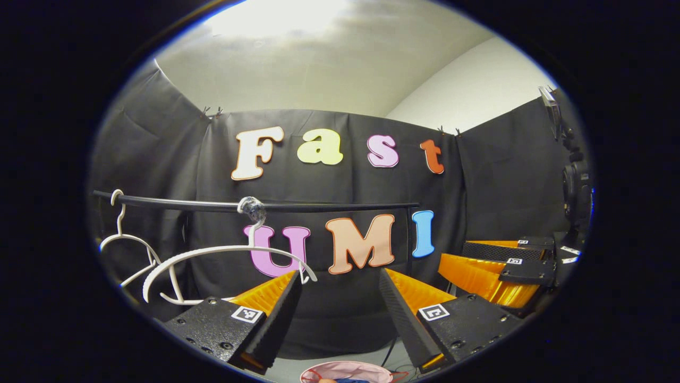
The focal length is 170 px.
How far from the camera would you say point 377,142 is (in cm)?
91.4

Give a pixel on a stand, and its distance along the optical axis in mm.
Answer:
[212, 206], 202 mm

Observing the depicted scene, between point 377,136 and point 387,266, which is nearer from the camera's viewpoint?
point 387,266

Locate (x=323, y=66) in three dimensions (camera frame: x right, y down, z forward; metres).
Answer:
(-0.214, -1.780, 1.512)

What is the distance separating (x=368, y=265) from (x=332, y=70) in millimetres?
2325

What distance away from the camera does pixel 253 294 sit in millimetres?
102

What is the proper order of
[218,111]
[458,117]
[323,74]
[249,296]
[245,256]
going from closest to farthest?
[249,296]
[245,256]
[218,111]
[458,117]
[323,74]

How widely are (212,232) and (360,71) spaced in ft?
7.890

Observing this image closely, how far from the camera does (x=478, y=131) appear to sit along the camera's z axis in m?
0.845

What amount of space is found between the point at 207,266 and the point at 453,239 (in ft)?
4.196

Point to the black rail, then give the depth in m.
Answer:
(319,206), 0.308 m

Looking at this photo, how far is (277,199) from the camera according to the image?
2.307 feet

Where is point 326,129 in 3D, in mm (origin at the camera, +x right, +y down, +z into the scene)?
(-75, -402, 867)

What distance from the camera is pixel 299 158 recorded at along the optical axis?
785mm

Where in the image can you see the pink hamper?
(346,371)

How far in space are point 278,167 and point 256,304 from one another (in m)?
0.735

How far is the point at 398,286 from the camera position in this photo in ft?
0.390

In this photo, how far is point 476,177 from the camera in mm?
783

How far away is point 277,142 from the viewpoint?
0.787 meters

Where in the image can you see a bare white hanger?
[228, 255]

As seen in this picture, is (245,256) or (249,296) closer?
(249,296)
